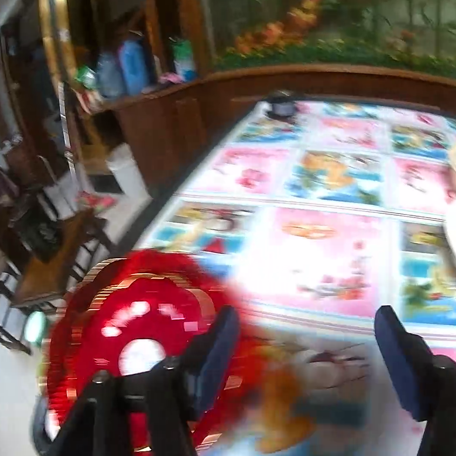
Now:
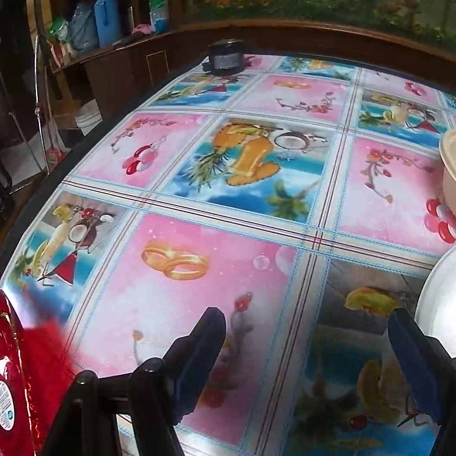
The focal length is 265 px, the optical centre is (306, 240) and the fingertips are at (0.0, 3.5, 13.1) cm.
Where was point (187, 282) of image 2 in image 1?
[323, 239]
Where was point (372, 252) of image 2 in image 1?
[421, 217]
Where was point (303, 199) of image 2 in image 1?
[375, 194]
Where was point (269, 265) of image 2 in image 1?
[368, 226]
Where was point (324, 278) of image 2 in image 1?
[400, 230]
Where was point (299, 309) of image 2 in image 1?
[391, 245]
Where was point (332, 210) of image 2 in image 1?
[394, 198]
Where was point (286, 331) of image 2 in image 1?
[387, 256]
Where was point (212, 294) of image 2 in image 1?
[340, 243]
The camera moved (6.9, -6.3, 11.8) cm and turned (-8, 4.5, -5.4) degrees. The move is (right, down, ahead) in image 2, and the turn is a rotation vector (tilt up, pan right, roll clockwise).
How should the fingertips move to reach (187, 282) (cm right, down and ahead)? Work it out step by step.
Match in image 1: (323, 239)
Lens distortion: too large to triangulate
Estimated depth ≈ 14.9 cm
Right of the camera ≈ -7.3 cm
Down from the camera ≈ 2.5 cm
From the fingertips = (right, down, depth) - fingertips = (-7.3, 2.5, 14.9) - (0.0, 3.5, 13.1) = (-7.3, -1.0, 1.8) cm
Between the fingers? no
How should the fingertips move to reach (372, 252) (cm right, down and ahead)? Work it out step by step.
Match in image 1: (421, 217)
Lens distortion: small
With the camera's turn undone = (421, 217) rotated by (8, -4.5, 5.4) degrees = (402, 190)
Disparity in y = 190 - 252 = -62 px
Pixels from centre = 190 - 240 = -50 px
Depth = (focal length × move down - pixels from centre × move ahead) / disparity = (265 × (-6.3) - (-50) × 11.8) / (-62) = (-1669.5 - (-590)) / (-62) = -1079.5 / (-62) = 17.4 cm
Right of the camera = (x - centre x) × depth / focal length = (372 - 306) × 17.4 / 265 = 4.3 cm
Down from the camera = (y - centre y) × depth / focal length = (252 - 240) × 17.4 / 265 = 0.8 cm
From the fingertips = (right, down, depth) - fingertips = (4.3, 0.8, 17.4) - (0.0, 3.5, 13.1) = (4.3, -2.7, 4.3) cm
Between the fingers? no
